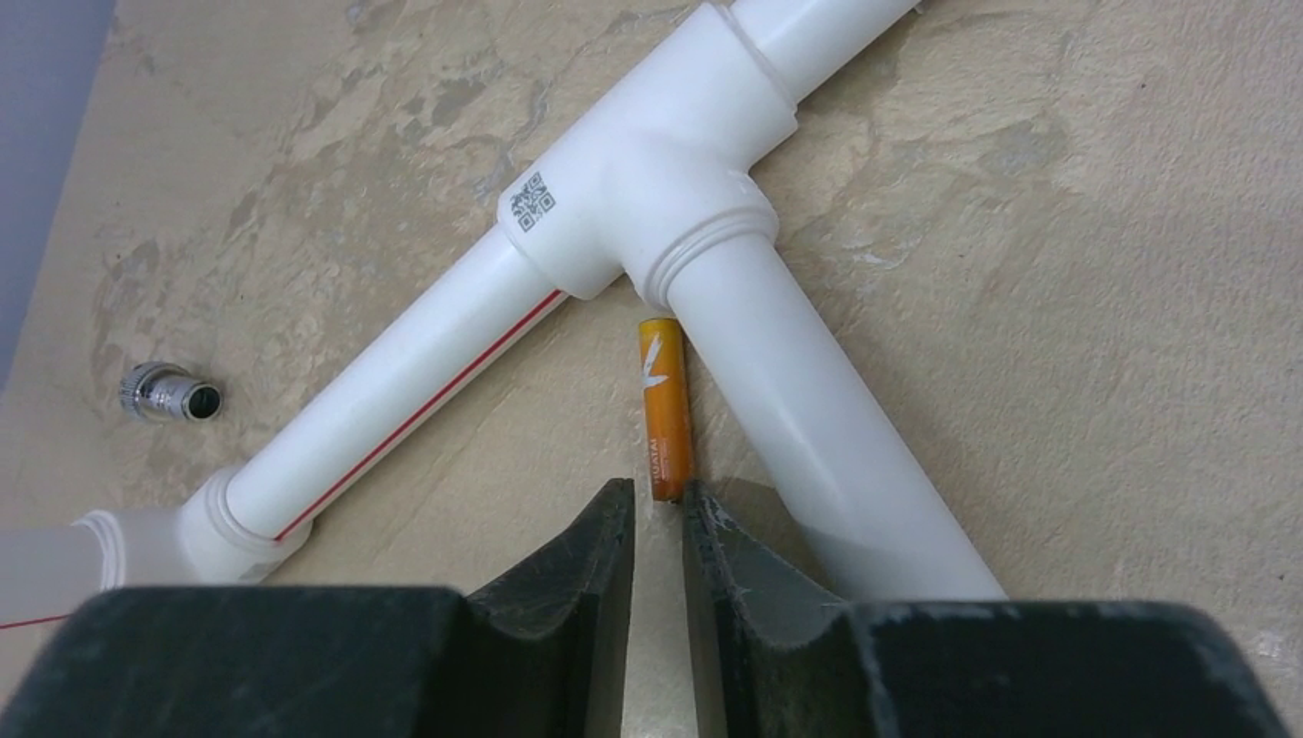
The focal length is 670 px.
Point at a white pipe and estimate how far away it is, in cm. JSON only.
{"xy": [884, 534], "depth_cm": 11.6}
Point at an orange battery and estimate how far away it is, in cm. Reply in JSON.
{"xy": [667, 414], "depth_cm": 15.4}
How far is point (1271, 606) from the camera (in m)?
0.108
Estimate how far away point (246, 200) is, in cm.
26.5
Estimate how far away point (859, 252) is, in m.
0.149
